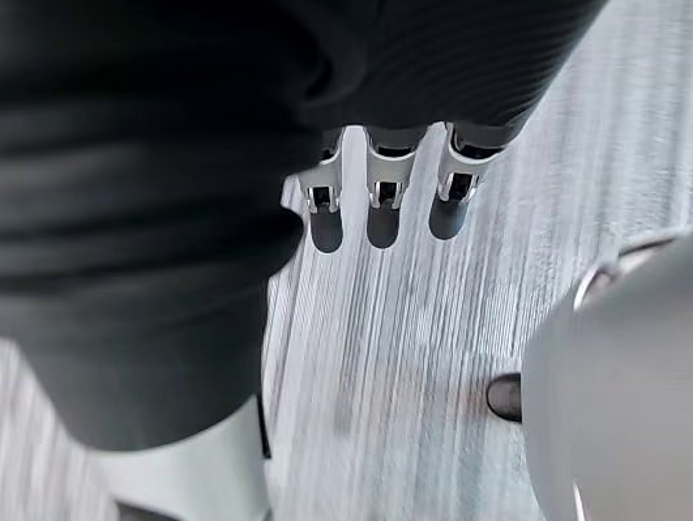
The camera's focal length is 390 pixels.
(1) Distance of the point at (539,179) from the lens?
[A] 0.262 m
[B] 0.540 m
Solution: [B] 0.540 m
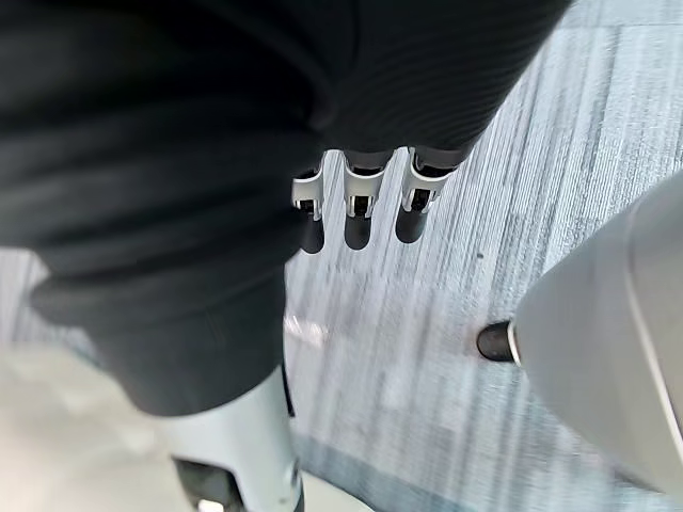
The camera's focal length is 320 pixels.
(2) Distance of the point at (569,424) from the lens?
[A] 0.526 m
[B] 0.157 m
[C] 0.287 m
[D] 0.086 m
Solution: [B] 0.157 m
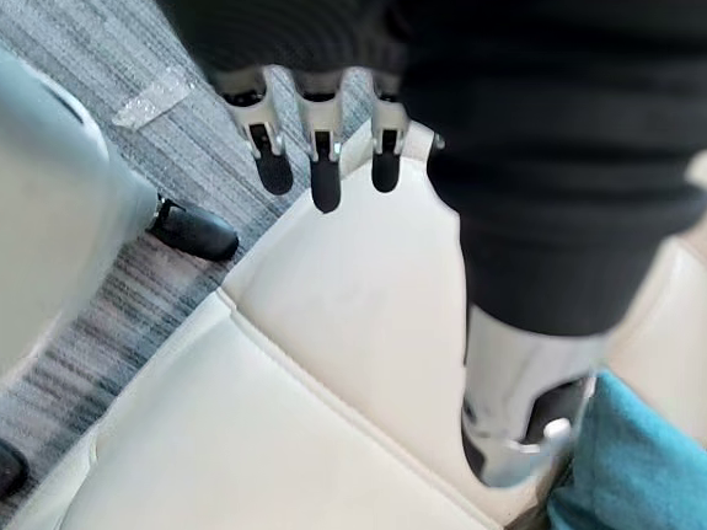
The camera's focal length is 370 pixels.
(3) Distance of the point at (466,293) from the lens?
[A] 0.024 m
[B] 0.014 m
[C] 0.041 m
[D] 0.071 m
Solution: [D] 0.071 m
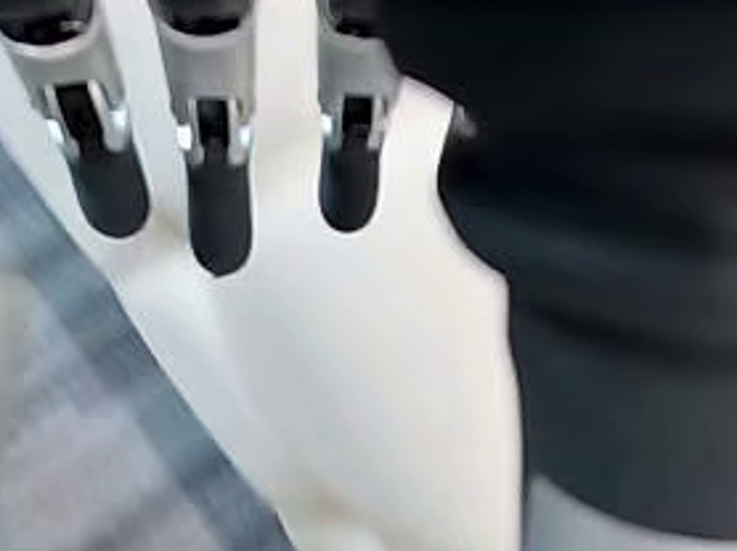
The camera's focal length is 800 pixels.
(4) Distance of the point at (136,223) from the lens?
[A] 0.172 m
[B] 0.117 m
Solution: [A] 0.172 m
